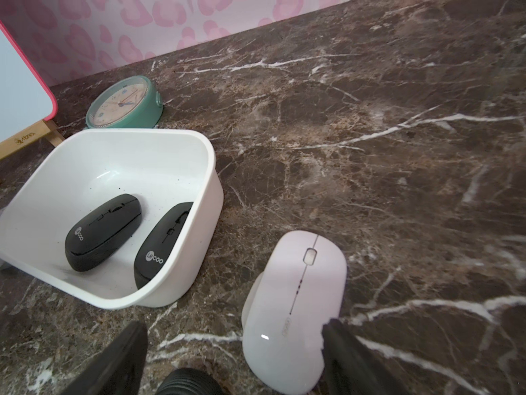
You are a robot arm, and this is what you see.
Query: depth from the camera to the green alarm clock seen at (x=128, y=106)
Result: approximately 37 cm
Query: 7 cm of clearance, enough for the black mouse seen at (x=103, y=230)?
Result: yes
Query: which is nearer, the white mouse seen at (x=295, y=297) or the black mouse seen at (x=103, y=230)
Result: the white mouse
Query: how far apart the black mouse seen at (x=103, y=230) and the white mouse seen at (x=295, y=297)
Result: approximately 21 cm
